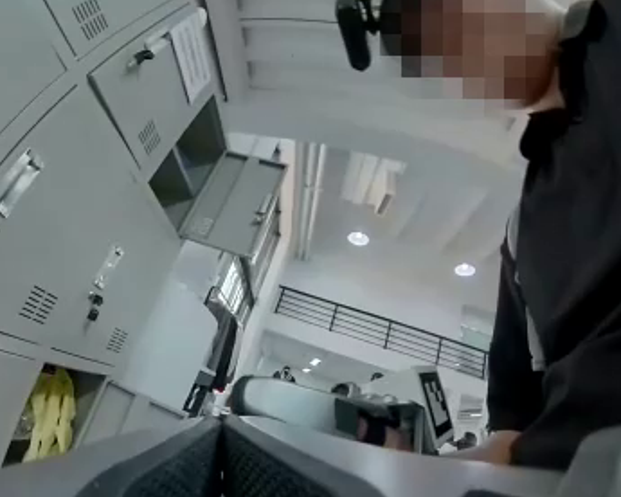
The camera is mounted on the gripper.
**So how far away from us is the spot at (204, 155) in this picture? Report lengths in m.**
About 1.032 m

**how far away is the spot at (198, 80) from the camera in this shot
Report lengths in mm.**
About 704 mm

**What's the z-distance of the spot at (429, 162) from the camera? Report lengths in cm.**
About 183.0 cm

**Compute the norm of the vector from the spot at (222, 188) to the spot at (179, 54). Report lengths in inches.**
About 18.1 in

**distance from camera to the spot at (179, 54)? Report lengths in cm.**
About 58.1 cm

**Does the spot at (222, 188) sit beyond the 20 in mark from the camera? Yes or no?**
Yes

